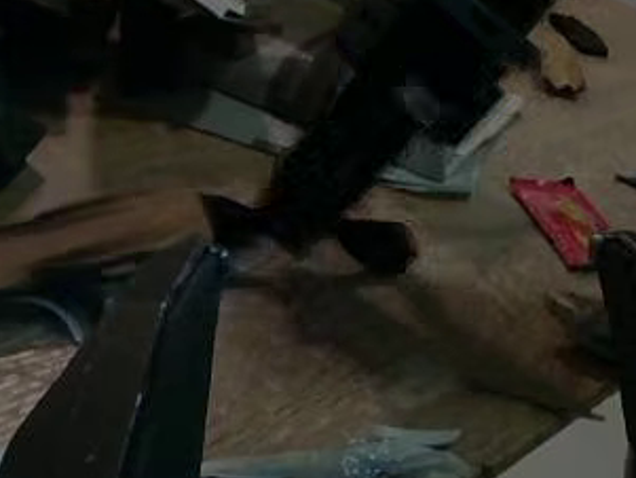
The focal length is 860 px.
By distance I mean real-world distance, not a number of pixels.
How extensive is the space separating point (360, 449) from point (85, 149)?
21.4 cm

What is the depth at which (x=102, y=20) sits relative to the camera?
1.535 ft

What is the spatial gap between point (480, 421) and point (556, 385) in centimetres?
4.1

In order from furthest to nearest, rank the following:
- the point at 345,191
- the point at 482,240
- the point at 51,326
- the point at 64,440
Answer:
the point at 482,240 > the point at 345,191 > the point at 51,326 > the point at 64,440

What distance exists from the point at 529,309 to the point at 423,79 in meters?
0.115

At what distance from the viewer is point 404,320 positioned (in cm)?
33.4

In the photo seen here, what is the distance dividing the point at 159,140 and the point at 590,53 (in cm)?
40.2

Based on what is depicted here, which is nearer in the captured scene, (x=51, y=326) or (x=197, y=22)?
(x=51, y=326)

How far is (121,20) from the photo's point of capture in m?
0.455

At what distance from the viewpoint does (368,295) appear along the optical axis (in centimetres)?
34.4

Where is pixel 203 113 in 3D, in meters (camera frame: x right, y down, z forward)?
(-0.061, -0.067, 0.452)

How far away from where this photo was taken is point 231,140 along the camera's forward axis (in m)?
0.434

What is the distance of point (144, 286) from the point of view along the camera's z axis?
3.78 inches

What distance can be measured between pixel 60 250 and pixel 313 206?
9.9 centimetres

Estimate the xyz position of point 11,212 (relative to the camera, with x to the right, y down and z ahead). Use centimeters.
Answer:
(-12.2, -1.1, 34.5)

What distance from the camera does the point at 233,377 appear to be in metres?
0.290

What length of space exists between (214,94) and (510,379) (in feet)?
0.790

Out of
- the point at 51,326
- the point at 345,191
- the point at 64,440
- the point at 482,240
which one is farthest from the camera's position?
the point at 482,240

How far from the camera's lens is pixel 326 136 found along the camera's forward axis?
1.077 ft

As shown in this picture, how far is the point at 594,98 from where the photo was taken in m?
0.593

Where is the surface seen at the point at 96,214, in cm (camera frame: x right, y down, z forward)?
(-8.4, -1.0, 32.7)
